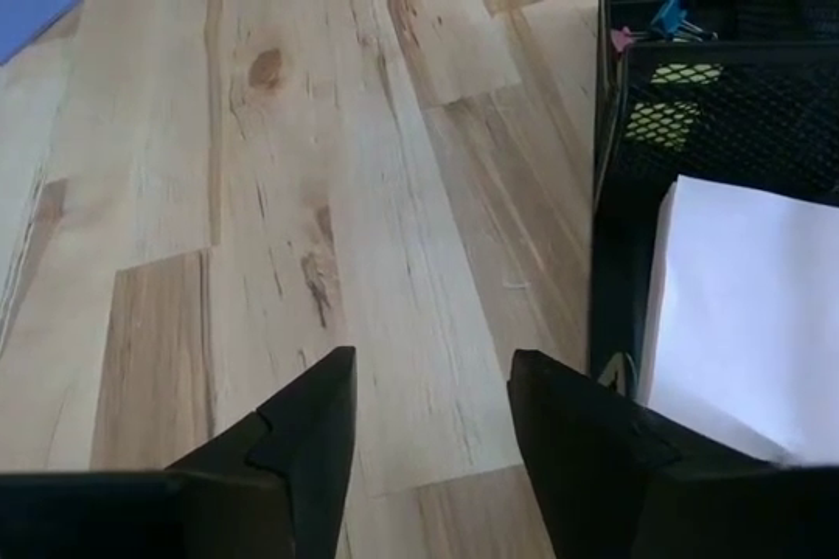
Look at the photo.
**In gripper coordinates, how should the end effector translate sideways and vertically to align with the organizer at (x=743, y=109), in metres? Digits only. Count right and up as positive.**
[0.081, 0.052]

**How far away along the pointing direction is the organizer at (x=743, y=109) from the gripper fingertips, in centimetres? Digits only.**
4.4

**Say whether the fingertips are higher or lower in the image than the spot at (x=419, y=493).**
higher

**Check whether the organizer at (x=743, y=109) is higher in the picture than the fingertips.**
yes

